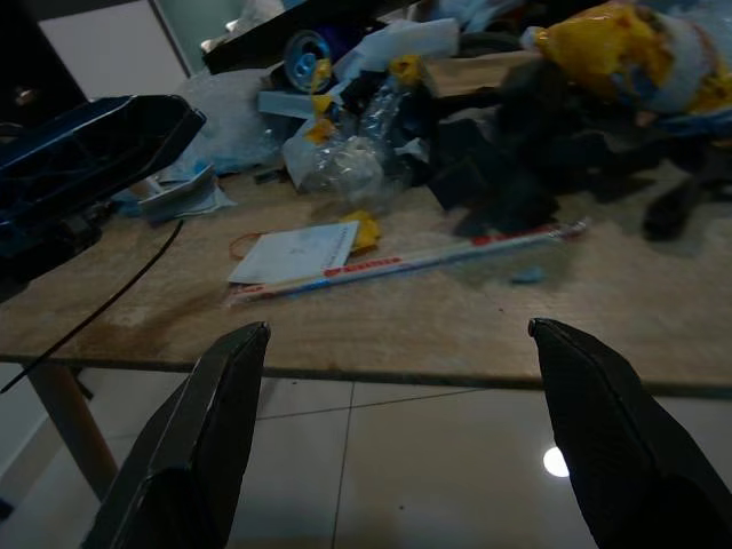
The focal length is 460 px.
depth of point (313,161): 38 centimeters
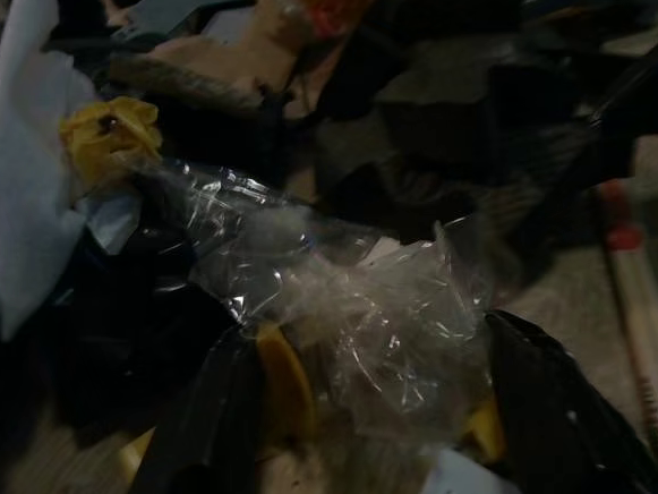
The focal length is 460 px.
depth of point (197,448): 7 centimeters
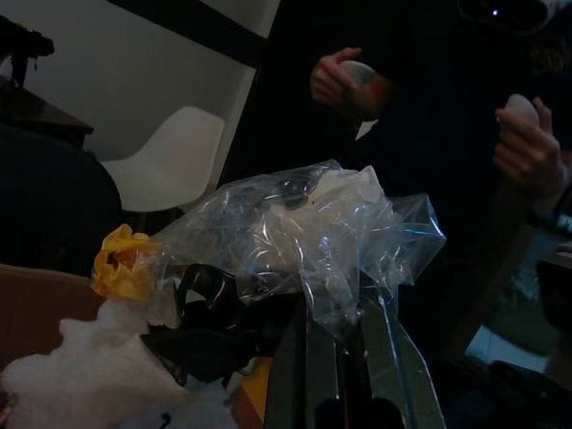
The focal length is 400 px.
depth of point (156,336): 12 centimeters
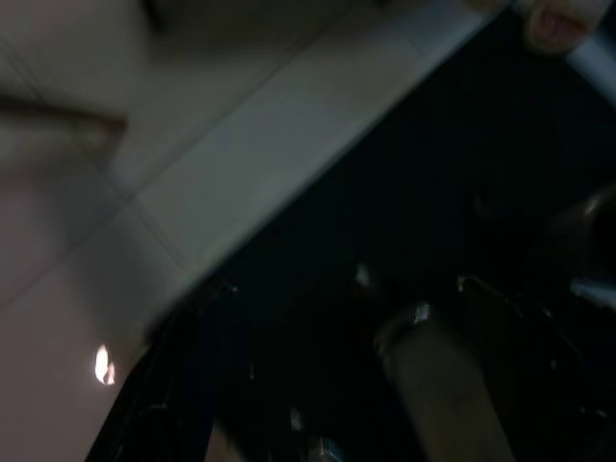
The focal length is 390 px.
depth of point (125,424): 6 centimeters
